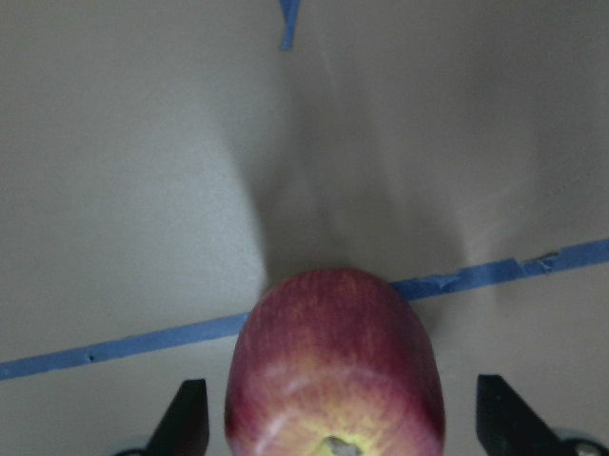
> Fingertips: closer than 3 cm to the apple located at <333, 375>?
no
